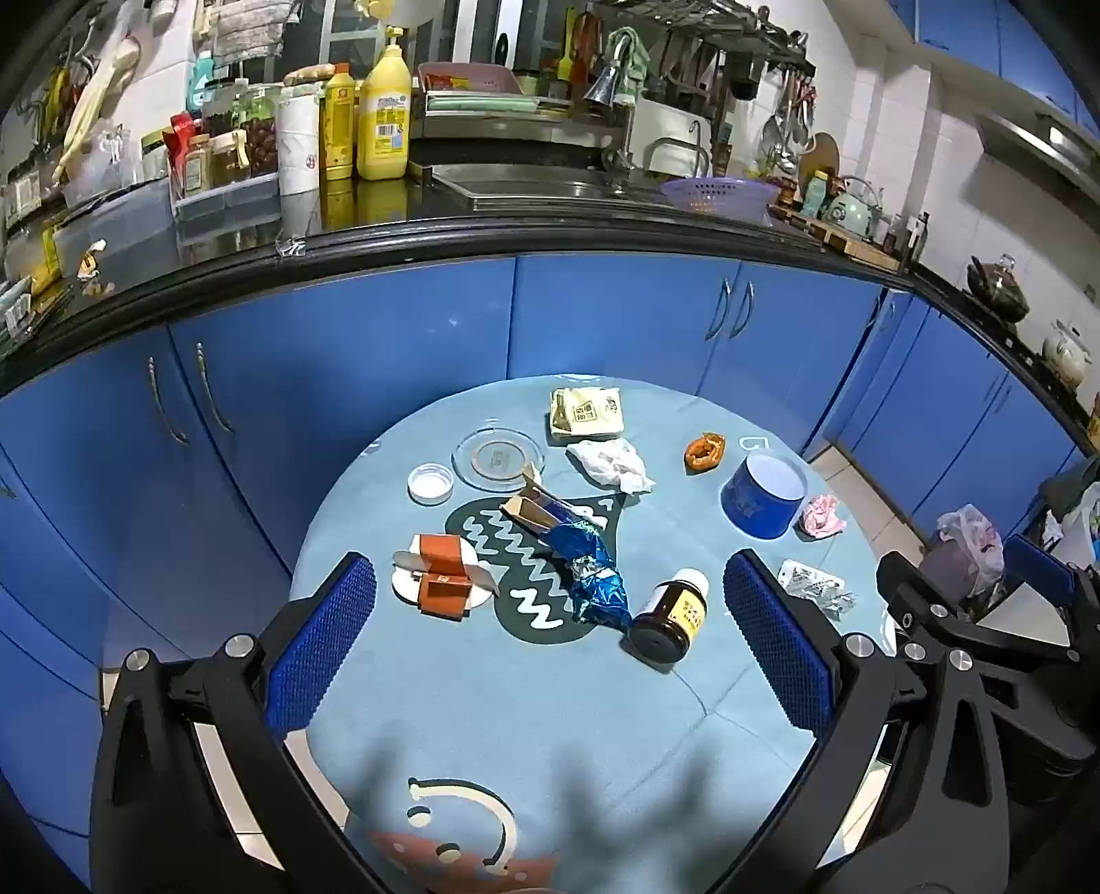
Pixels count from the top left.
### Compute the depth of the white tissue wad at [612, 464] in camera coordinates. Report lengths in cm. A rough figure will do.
It's roughly 38 cm from the lens.

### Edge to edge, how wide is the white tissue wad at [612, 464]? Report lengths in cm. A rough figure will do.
Just about 7 cm.

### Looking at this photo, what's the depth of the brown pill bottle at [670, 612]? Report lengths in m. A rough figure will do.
I'd estimate 0.25 m.

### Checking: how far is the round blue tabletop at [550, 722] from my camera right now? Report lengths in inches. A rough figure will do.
9 in.

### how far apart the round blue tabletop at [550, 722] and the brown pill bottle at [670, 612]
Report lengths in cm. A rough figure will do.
It comes to 11 cm.

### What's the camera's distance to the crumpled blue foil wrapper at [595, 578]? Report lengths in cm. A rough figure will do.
Around 29 cm.

